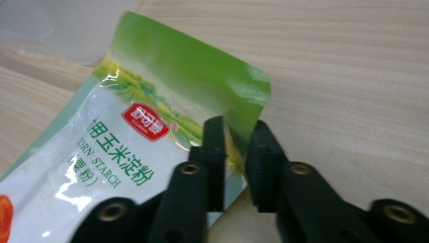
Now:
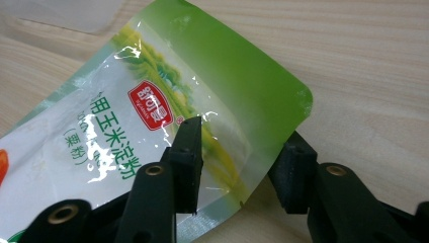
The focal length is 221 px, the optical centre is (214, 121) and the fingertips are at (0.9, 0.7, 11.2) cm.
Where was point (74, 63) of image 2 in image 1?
[67, 94]
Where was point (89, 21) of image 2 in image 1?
[83, 54]
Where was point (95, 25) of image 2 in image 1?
[90, 58]
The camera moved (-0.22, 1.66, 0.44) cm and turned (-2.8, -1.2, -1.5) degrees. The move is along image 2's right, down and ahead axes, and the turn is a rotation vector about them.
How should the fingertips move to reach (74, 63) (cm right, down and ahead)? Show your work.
In image 1: (67, 94)
Lens distortion: small
Without the rotation = (67, 94) rotated by (2.8, 1.2, 1.5) degrees = (73, 80)
Shift in y = 80 − 63 = 17 px
Pixels from centre = 80 − 121 = -41 px
Depth = (focal length × move down − pixels from centre × move ahead) ÷ shift = (221 × 1.66 − (-41) × 0.44) ÷ 17 = (366.86 − (-18.04)) ÷ 17 = 384.9 ÷ 17 = 22.6 cm
Right of the camera ≈ -14.5 cm
Down from the camera ≈ -6.0 cm
Offset = (right, down, depth) − fingertips = (-14.5, -6.0, 22.6) − (0.9, 0.7, 11.2) = (-15.4, -6.7, 11.4) cm
Would the fingertips close on that exact spot? no
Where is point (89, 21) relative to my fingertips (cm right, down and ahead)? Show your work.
In image 1: (83, 54)
Lens distortion: small
Without the rotation = (83, 54) rotated by (2.8, 1.2, 1.5) degrees = (89, 40)
Shift in y = 40 − 21 = 19 px
Pixels from centre = 40 − 121 = -81 px
Depth = (focal length × move down − pixels from centre × move ahead) ÷ shift = (221 × 1.66 − (-81) × 0.44) ÷ 19 = (366.86 − (-35.64)) ÷ 19 = 402.5 ÷ 19 = 21.2 cm
Right of the camera ≈ -12.1 cm
Down from the camera ≈ -9.7 cm
Offset = (right, down, depth) − fingertips = (-12.1, -9.7, 21.2) − (0.9, 0.7, 11.2) = (-13.0, -10.4, 10.0) cm
Would the fingertips close on that exact spot? no
